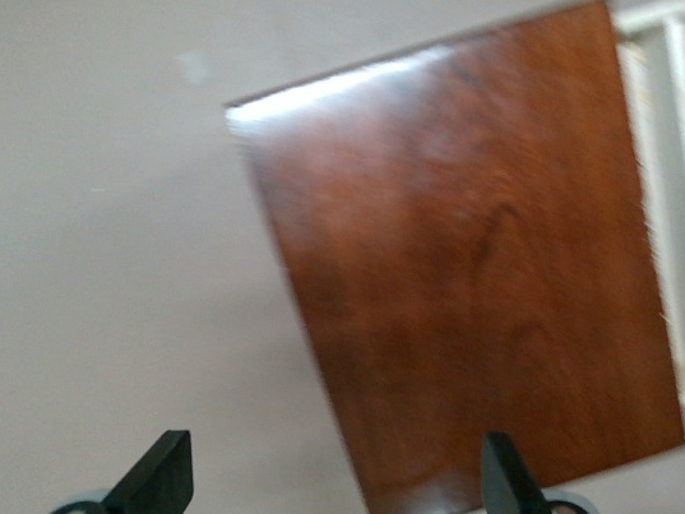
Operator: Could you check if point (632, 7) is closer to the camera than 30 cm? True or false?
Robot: false
